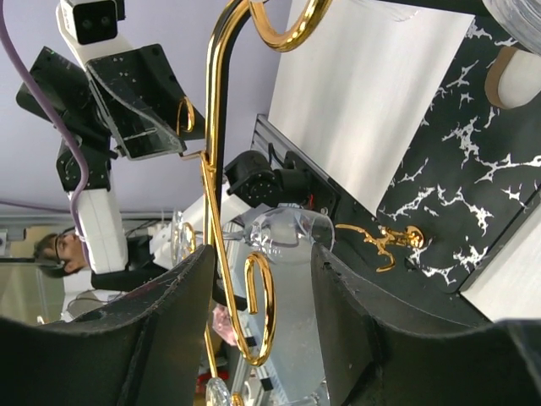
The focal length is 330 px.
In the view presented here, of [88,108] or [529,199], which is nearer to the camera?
[529,199]

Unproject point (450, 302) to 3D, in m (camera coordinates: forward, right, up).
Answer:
(0.350, 0.192, -0.103)

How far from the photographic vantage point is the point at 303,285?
632mm

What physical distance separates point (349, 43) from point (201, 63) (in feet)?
1.20

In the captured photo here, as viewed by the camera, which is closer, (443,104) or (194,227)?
(443,104)

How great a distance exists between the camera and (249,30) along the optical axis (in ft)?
2.40

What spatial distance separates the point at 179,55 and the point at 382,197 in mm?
540

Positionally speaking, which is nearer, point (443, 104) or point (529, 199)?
point (529, 199)

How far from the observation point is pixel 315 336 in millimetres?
592

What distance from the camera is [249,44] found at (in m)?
0.75

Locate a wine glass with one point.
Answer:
(287, 228)

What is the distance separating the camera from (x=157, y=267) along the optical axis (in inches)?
22.68

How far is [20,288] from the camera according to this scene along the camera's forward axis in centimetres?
334.8

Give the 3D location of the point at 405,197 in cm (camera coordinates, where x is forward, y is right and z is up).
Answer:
(38.5, 15.7, 1.0)

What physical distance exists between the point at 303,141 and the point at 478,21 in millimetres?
365

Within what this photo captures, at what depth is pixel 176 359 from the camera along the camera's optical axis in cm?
8.5

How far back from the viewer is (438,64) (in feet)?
1.19

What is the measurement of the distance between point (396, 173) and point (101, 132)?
0.37 metres
